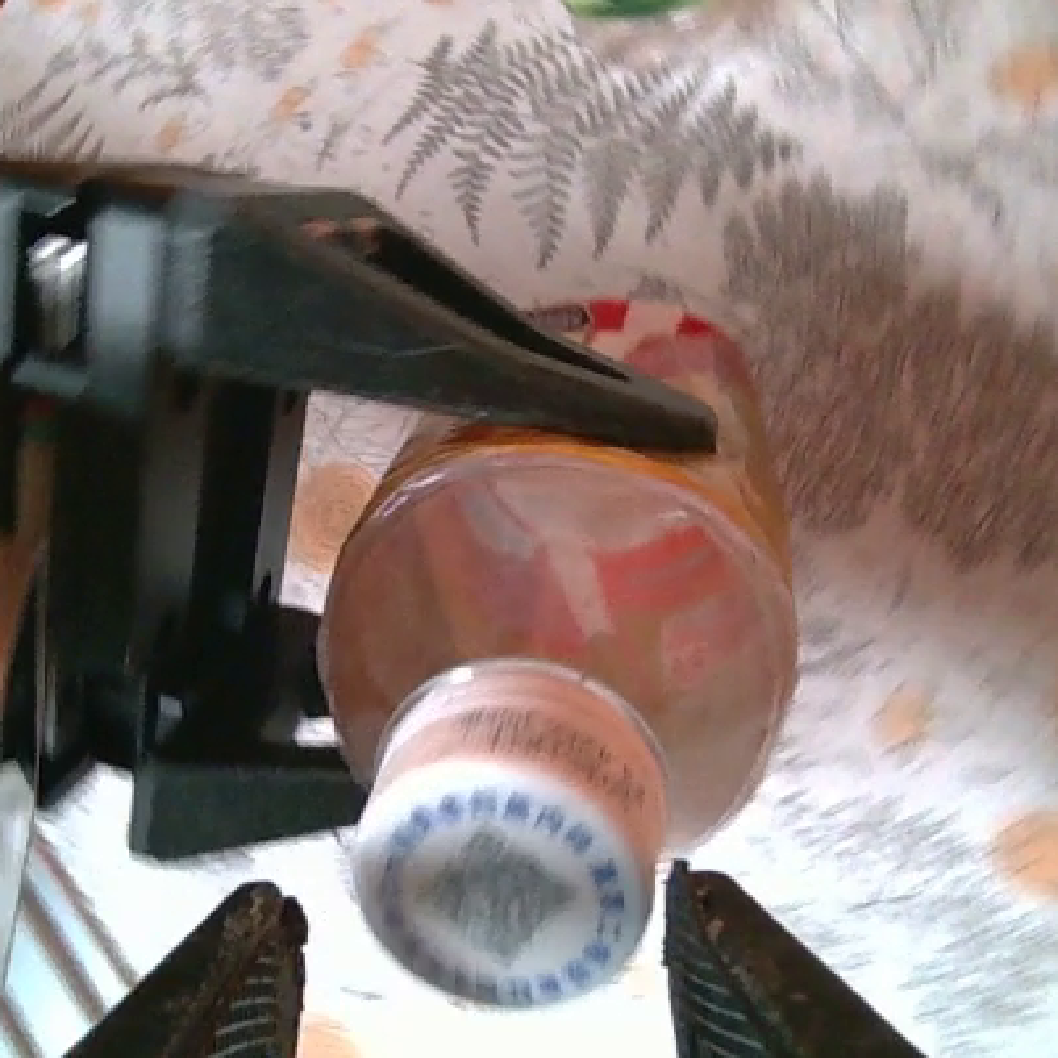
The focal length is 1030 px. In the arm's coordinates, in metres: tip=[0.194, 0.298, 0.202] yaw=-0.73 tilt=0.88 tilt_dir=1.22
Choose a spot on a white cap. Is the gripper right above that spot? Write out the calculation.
White cap: pixel (503, 851)
Spot straight below the gripper: (480, 926)
Gap right in the image ~ 0.005 m
Gap up in the image ~ 0.007 m
Image right, in the arm's axes = (cos(yaw), sin(yaw)) = (cos(-0.73), sin(-0.73)) = (0.745, -0.667)
Image up, in the arm's axes = (-sin(yaw), cos(yaw)) = (0.667, 0.745)
Move = gap right * image right + gap up * image up = 0.005 * (0.745, -0.667) + 0.007 * (0.667, 0.745) = (0.008, 0.002) m
Goal = tip + move = (0.194, 0.298) + (0.008, 0.002) = (0.202, 0.300) m
Length of the move = sqrt(0.008**2 + 0.002**2) = 0.008 m
Lined up (within 0.02 m)? 0.008 < 0.02, so yes
